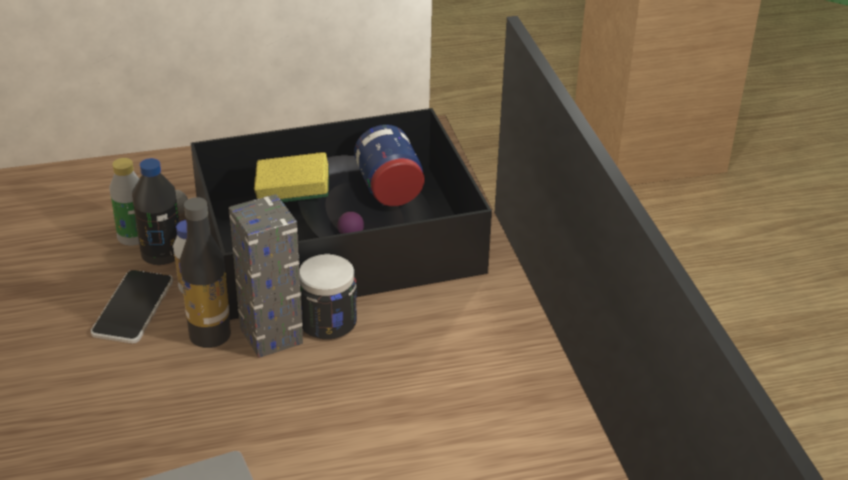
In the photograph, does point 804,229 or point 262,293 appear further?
point 804,229

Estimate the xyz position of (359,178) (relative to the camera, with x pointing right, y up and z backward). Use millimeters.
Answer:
(-104, 99, -2056)

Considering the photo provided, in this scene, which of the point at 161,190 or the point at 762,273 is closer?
the point at 161,190

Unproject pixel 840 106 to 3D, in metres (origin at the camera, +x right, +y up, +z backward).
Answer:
(1.249, 0.400, -3.839)

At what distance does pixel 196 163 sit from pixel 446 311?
1.484ft

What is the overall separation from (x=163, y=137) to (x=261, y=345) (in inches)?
28.87

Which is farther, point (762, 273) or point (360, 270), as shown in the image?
point (762, 273)

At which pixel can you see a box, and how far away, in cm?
[267, 274], 172.4 cm

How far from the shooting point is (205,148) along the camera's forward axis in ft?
6.66

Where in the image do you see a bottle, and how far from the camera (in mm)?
(124, 201), 1953 mm

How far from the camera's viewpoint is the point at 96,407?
5.649ft

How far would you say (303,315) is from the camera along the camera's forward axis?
182.2 centimetres

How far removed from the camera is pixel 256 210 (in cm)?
171.4

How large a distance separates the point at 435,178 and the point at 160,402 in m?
0.65

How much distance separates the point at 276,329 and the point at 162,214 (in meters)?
0.28

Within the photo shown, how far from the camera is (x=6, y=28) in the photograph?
7.168 ft

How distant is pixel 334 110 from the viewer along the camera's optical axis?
8.028 ft

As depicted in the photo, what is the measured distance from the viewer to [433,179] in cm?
215.7

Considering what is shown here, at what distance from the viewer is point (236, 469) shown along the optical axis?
5.323 feet
